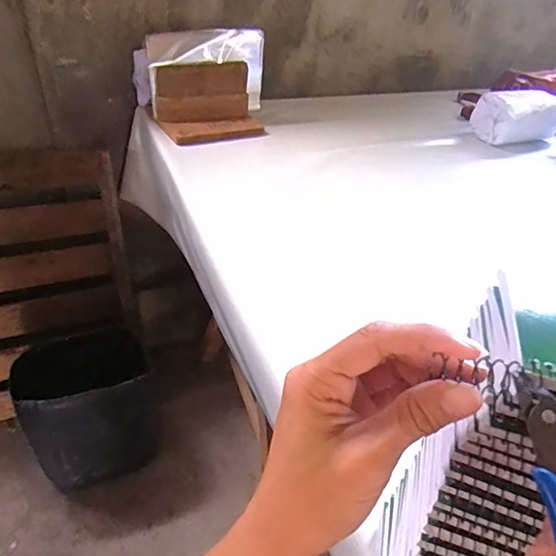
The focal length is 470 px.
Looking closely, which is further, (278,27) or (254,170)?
(278,27)

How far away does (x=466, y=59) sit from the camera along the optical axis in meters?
1.45

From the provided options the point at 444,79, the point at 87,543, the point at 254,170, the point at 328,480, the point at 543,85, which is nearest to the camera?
the point at 328,480

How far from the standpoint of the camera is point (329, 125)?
1.12 meters

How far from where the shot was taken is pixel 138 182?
1.15 m

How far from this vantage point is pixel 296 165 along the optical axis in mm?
989

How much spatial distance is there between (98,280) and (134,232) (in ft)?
0.54

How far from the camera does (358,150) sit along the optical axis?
106.8 cm

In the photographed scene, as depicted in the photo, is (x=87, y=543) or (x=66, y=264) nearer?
(x=87, y=543)

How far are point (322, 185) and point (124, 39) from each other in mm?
582

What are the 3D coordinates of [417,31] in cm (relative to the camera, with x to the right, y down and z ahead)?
(39.5, -70.0, 134.6)

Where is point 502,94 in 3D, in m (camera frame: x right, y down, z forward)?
(0.507, -0.414, 1.070)

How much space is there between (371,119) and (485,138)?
267 mm

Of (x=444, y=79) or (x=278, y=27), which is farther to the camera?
(x=444, y=79)

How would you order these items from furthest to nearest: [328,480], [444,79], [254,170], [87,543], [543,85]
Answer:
[444,79], [543,85], [87,543], [254,170], [328,480]

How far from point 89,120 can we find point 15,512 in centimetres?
93.8

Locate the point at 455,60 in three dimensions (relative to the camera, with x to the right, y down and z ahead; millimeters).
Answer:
(538, -659, 1437)

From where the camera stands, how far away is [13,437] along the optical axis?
4.049 feet

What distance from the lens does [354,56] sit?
1.35 m

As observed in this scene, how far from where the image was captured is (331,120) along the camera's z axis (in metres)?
1.14

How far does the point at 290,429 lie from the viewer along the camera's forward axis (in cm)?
20.3

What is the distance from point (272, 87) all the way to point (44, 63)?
1.863 ft

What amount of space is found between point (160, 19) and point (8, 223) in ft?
1.99
